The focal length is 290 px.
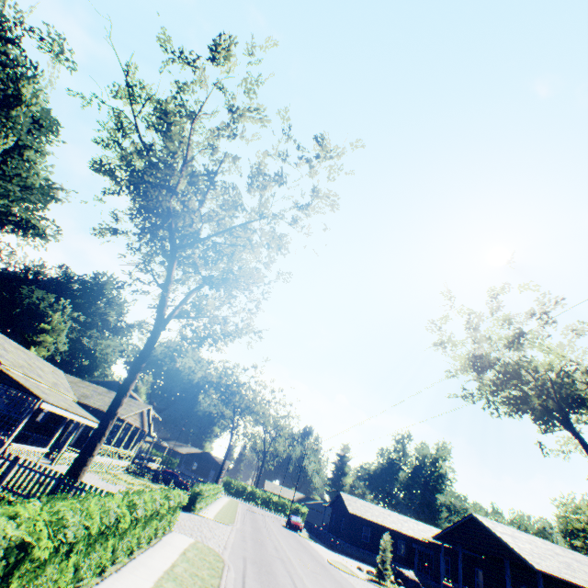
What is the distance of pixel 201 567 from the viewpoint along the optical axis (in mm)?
11727

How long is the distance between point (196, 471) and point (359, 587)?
233ft

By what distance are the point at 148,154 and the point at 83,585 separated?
1674cm

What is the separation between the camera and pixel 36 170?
38031 millimetres

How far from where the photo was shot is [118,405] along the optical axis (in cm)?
1410

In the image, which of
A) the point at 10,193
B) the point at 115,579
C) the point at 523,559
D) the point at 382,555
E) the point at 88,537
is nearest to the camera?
the point at 88,537

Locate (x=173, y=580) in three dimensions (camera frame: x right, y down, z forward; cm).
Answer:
(-390, 925, 950)

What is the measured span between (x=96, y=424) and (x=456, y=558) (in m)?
36.9

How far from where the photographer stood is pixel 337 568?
2452 centimetres

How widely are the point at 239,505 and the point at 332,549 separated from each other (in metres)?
18.4

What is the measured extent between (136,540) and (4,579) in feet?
20.3

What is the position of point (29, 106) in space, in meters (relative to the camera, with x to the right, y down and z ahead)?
(-29.73, -21.15, 33.09)

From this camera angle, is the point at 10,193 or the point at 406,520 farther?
the point at 406,520

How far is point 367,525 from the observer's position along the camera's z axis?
4066cm

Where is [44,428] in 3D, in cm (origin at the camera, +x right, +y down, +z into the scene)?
(-2181, 1177, 2570)

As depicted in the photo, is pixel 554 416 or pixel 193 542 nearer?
pixel 193 542

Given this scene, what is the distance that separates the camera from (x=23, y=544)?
446 cm

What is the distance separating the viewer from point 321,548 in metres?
33.3

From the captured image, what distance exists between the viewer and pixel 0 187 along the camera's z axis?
37.0 m

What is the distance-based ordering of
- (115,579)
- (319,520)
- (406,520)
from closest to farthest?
(115,579) < (406,520) < (319,520)

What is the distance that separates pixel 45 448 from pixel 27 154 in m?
35.8

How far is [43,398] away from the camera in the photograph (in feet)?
58.9

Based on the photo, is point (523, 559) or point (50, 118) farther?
point (50, 118)
